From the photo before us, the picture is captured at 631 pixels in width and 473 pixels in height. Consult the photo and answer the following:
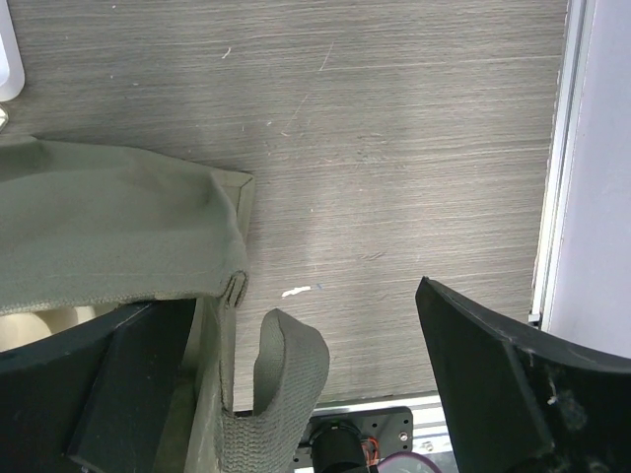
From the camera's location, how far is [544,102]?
1.299 ft

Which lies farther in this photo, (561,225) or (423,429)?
(423,429)

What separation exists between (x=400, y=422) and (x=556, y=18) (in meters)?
0.476

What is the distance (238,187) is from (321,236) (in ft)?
0.332

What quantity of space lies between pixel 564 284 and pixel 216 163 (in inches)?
17.30

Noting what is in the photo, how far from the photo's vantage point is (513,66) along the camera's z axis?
383 mm

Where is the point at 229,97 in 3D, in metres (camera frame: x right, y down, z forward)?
(-0.077, -0.136, 0.366)

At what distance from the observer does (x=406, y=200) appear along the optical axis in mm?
412

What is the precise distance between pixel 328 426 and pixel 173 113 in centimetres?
39.2

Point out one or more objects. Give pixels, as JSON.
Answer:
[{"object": "bag strap", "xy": [286, 384]}]

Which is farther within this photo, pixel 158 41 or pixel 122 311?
pixel 158 41

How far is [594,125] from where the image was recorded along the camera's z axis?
40.4 centimetres

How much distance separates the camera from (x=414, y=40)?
0.367 m

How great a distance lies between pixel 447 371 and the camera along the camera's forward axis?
0.398 ft

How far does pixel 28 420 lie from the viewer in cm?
6.2

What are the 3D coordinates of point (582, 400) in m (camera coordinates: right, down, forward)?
(0.044, 0.026, 0.062)

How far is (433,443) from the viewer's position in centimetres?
50.7
